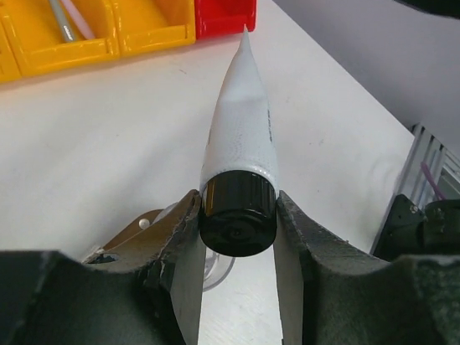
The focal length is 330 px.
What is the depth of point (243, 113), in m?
0.15
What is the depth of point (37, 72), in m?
0.39
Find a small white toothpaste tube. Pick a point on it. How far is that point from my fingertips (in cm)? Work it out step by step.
Where the fingertips would meet: at (240, 198), depth ≈ 14.9 cm
Small white toothpaste tube: at (240, 173), depth ≈ 11.8 cm
Forward = object depth - fingertip depth = 11.8 - 14.9 = -3.1 cm
Right of the fingertips ≈ 0.0 cm
Down from the fingertips ≈ -1.2 cm
Straight-line distance = √(forward² + right² + down²) = √((-3.1)² + 0.0² + (-1.2)²) = 3.3 cm
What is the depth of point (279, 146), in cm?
53.2
